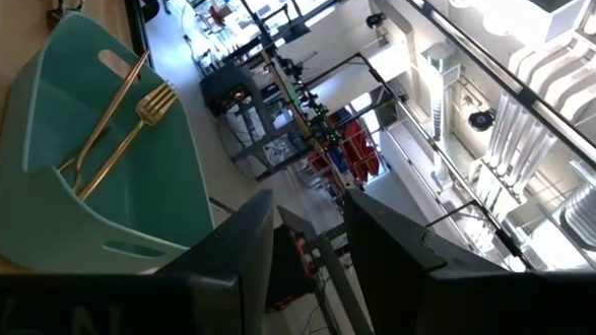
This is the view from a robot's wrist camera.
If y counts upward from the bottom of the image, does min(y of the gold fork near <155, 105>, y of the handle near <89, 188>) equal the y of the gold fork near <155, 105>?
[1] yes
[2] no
2
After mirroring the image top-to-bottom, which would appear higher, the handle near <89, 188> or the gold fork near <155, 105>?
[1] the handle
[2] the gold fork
1
